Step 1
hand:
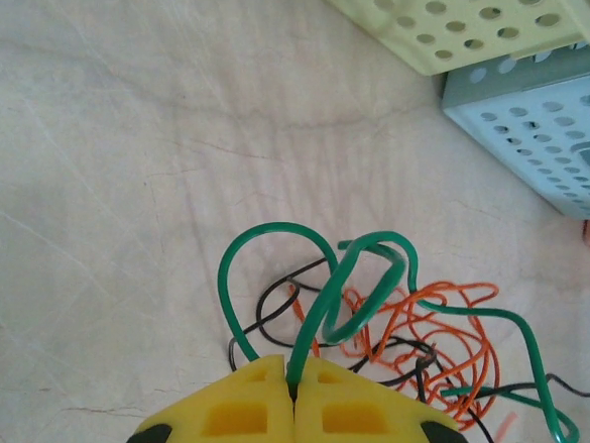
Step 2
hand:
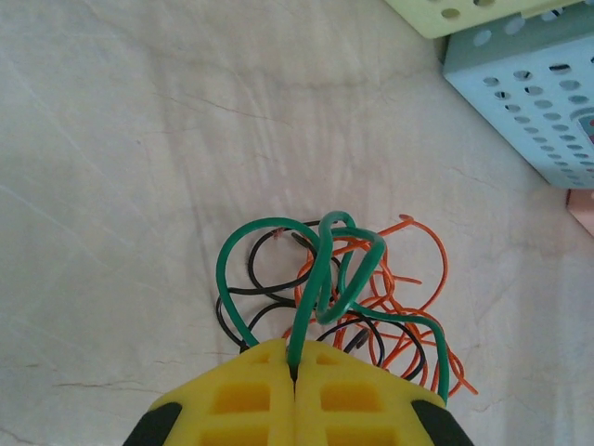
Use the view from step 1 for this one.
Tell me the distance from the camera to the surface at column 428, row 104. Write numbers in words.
Two hundred twenty-three millimetres
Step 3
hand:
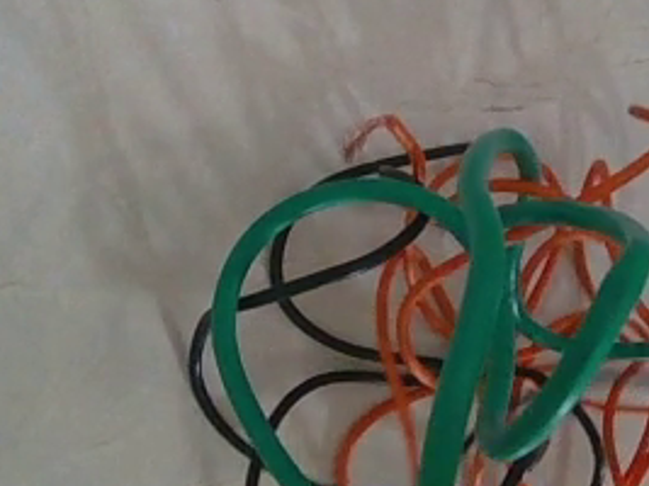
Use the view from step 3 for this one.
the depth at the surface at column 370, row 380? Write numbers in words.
One hundred fifty-seven millimetres
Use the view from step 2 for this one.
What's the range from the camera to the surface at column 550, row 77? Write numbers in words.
One hundred seventy-three millimetres
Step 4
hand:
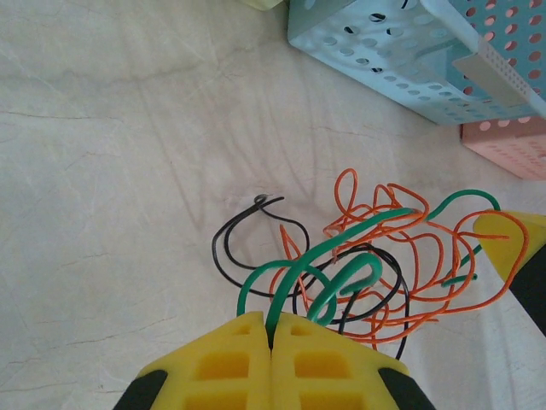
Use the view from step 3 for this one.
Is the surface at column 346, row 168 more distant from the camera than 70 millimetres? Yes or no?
Yes
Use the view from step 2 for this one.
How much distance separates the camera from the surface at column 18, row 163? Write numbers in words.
Ninety-six millimetres
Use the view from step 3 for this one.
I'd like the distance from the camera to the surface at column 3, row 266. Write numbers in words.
One hundred twenty-eight millimetres
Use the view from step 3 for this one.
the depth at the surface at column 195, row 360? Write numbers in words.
One hundred forty-one millimetres
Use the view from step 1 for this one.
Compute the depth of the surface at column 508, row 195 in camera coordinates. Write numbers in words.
Two hundred seventy-five millimetres
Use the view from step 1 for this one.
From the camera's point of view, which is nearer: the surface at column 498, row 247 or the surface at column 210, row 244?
The surface at column 210, row 244
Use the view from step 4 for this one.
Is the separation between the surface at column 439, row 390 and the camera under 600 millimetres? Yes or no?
Yes
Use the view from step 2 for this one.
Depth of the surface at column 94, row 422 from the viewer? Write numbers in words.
One hundred ten millimetres
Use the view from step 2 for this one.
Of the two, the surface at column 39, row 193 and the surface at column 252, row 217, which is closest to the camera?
The surface at column 39, row 193
